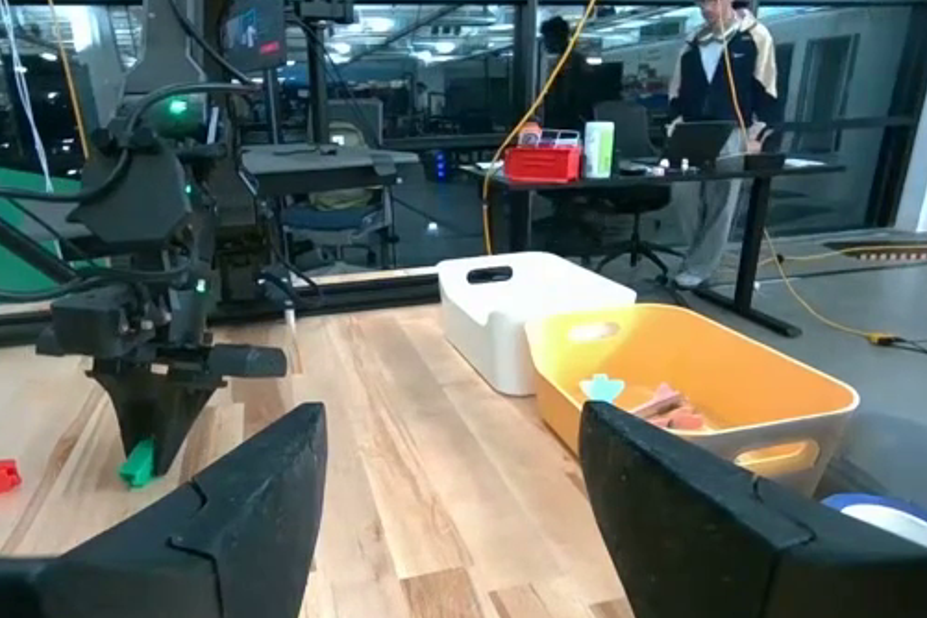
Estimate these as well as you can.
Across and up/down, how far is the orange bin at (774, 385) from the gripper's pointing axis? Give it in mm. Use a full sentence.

In the end effector's frame, pointing the fingers straight at the orange bin at (774, 385) calls for a shift of 238 millimetres right and 127 millimetres down.

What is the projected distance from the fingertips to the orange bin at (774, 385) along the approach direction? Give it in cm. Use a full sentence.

Depth-wise, along the approach, the orange bin at (774, 385) lies in front of the fingers by 26.7 centimetres.

